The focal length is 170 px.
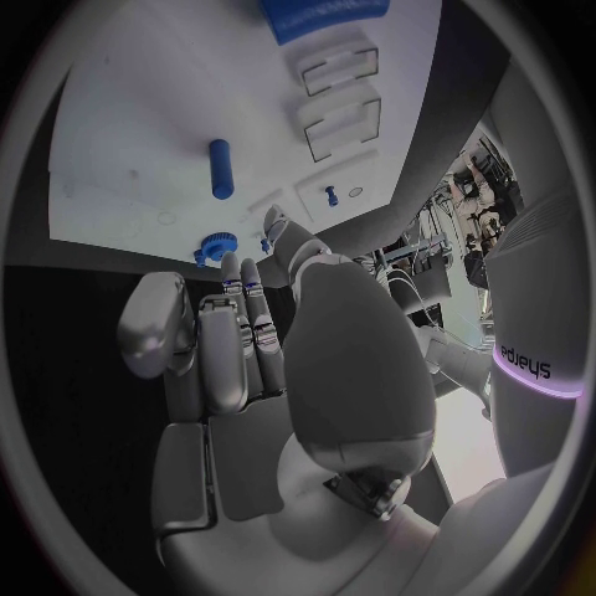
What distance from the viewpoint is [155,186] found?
114 millimetres

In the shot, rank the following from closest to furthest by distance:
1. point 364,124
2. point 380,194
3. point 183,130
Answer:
point 183,130
point 364,124
point 380,194

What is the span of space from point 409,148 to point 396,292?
4.619 ft

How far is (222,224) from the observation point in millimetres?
217

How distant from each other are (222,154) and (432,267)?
165.9 cm

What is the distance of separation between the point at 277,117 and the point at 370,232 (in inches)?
16.36

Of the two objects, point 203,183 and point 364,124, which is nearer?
point 364,124

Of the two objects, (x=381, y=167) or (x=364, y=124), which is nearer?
(x=364, y=124)

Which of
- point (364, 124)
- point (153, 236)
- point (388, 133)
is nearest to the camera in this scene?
point (364, 124)

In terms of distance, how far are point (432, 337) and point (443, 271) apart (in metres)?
1.139

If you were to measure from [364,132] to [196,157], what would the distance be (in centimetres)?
14.8

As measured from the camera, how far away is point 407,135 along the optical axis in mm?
139

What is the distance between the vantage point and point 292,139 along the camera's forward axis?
13.1 cm

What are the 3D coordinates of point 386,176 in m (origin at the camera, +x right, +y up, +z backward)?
(0.146, 0.150, -0.212)

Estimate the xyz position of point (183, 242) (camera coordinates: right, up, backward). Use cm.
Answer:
(-16.6, 6.6, -21.6)

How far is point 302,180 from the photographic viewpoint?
18.9 centimetres

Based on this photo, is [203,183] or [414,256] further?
[414,256]

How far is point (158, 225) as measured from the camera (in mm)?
160

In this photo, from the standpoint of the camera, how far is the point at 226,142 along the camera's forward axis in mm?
106

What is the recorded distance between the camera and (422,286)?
1.200 m

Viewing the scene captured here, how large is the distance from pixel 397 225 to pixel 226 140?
0.509 m

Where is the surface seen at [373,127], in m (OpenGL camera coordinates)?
(0.070, 0.120, -0.109)

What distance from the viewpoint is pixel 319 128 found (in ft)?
0.351
